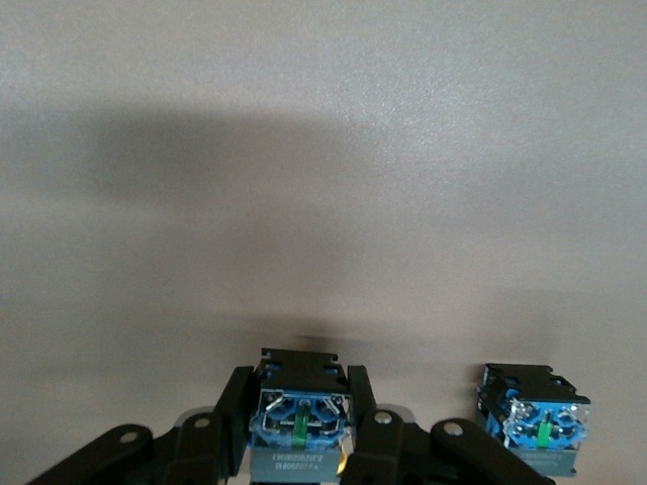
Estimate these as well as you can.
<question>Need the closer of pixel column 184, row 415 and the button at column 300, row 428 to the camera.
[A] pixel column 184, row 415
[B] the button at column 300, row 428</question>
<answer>[B]</answer>
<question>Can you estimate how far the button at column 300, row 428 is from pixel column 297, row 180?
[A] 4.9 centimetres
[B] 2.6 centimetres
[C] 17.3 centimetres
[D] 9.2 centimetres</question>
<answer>[D]</answer>
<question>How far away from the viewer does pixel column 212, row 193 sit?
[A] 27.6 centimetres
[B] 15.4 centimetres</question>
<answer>[B]</answer>
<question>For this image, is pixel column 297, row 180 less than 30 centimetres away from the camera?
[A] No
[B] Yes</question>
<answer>[B]</answer>
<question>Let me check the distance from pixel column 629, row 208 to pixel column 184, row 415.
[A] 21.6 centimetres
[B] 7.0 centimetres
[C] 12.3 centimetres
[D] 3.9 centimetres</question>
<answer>[A]</answer>
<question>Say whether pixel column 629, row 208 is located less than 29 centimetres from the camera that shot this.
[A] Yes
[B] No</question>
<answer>[A]</answer>
